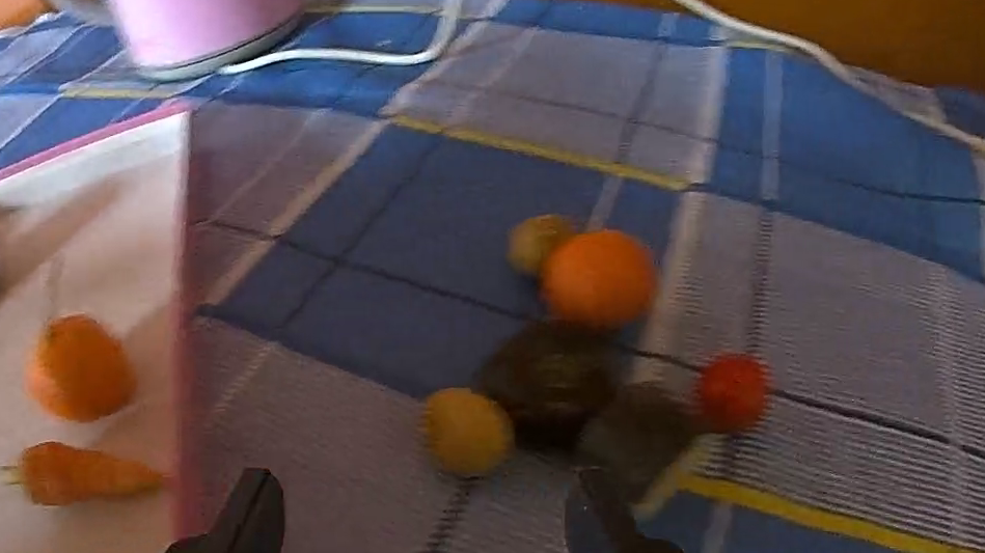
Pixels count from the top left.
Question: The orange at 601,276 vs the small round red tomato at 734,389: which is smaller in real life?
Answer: The small round red tomato

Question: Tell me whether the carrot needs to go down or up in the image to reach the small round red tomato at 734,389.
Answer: Up

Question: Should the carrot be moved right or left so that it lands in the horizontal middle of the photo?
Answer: Right

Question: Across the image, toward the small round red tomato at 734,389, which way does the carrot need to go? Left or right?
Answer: Right

